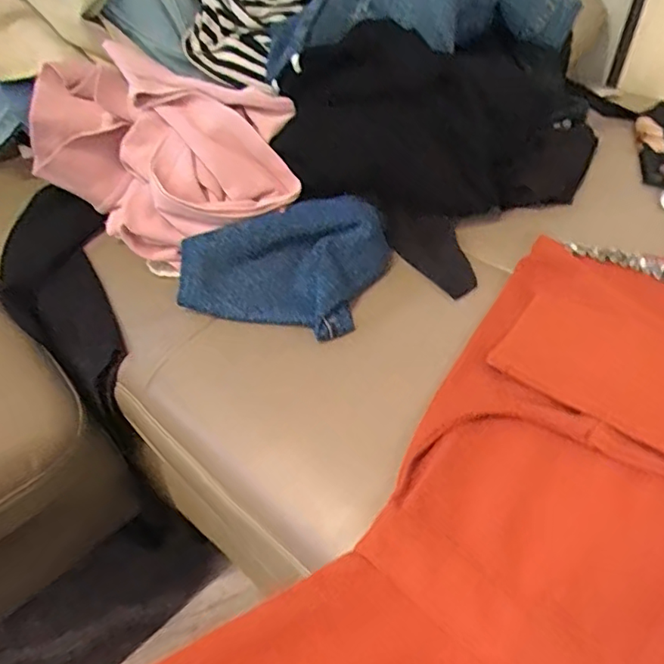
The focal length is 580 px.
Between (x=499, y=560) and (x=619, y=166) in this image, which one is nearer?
(x=499, y=560)

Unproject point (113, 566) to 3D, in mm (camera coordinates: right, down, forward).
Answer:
(-308, 331, 817)

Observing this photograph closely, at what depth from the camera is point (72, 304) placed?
773 millimetres

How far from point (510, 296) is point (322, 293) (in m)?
0.172

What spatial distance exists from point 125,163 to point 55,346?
0.379 metres

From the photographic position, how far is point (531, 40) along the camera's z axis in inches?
26.49

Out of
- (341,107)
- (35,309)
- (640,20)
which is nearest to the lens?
(341,107)

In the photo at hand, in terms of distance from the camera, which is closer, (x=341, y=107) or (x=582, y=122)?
(x=341, y=107)

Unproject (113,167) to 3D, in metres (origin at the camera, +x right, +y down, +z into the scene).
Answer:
(-0.238, -0.179, 0.628)

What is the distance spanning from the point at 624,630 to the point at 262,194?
1.527 ft

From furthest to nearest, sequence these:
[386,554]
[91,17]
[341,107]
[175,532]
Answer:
1. [175,532]
2. [91,17]
3. [341,107]
4. [386,554]

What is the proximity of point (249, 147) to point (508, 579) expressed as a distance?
17.62 inches

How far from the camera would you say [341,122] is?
0.599 meters

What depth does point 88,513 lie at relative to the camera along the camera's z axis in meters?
0.745

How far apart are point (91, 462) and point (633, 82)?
3.502 feet

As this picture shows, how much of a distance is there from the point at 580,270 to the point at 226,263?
1.106 ft

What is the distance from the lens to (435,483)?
1.326 feet

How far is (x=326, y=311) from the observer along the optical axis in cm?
52.5

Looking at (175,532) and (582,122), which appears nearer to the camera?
(582,122)

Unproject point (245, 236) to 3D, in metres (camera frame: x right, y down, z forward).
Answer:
(-0.082, -0.091, 0.551)

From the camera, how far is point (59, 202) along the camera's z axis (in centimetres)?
71.4

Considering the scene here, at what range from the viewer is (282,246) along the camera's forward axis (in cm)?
54.8

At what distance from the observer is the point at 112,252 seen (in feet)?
2.067
